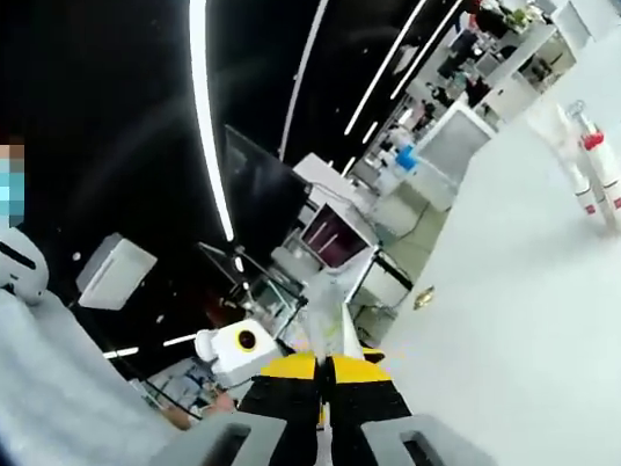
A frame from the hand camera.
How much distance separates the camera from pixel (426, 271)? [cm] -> Its depth is about 64.6 centimeters.
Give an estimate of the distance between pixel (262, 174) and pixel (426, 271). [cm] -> roughly 60.7 centimeters
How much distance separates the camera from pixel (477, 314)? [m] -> It's roughly 0.332 meters from the lens.
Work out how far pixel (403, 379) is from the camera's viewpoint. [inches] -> Close to 15.0 inches.
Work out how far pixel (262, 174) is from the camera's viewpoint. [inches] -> It's roughly 31.6 inches from the lens.
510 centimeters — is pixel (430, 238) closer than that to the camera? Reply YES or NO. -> YES.
